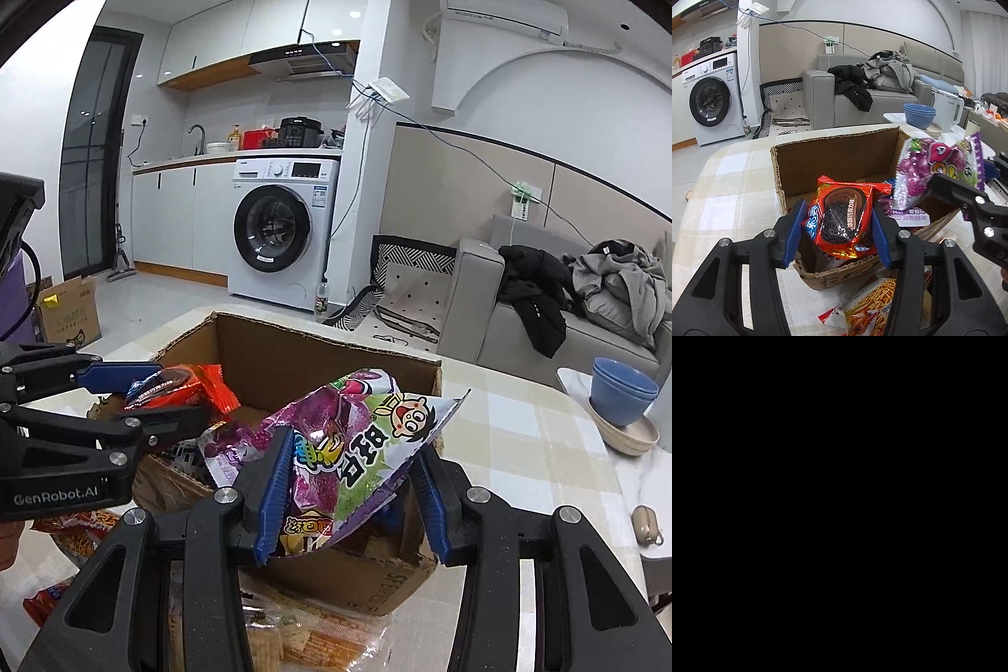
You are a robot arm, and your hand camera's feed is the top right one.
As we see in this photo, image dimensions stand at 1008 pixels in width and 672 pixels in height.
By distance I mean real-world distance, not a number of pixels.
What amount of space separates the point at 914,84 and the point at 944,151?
2.149 metres

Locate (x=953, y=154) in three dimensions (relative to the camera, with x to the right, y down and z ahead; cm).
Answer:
(13.5, -1.5, 15.2)

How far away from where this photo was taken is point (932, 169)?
152 mm

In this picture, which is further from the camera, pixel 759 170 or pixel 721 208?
pixel 759 170

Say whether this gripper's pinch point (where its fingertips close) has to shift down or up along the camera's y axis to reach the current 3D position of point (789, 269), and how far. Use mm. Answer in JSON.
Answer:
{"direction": "down", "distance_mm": 112}

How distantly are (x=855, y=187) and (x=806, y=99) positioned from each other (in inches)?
79.59

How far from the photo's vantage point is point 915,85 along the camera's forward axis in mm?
1747

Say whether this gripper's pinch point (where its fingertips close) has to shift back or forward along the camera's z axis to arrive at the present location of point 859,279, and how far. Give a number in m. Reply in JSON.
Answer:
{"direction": "forward", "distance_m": 0.046}

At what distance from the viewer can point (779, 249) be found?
2.68 inches

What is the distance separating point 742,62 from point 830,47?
119.6 cm

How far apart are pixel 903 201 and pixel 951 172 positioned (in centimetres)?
7.1

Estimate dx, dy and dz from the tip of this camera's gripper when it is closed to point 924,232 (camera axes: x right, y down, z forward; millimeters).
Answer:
(89, 34, 4)

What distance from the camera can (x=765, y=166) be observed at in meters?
0.365

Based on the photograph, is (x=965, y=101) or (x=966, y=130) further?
(x=965, y=101)

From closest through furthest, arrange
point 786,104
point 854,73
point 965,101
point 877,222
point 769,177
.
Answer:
point 877,222 < point 769,177 < point 965,101 < point 854,73 < point 786,104

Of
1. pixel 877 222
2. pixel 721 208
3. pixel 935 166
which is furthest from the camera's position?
pixel 721 208

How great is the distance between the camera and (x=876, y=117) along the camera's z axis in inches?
70.60

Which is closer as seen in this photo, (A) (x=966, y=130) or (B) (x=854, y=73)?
(A) (x=966, y=130)

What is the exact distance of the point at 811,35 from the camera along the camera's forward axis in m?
1.586

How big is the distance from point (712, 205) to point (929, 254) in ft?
1.201

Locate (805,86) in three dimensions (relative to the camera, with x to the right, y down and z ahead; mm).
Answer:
(-429, -1037, 1787)

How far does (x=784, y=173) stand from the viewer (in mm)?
233

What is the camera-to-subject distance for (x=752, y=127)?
64.47 inches

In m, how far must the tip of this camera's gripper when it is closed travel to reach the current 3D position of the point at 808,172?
0.132

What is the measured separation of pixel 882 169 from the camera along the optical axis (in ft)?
1.057

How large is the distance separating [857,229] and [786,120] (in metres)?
2.172

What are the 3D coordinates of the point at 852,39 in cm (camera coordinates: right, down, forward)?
(19.2, -186.5, 174.3)
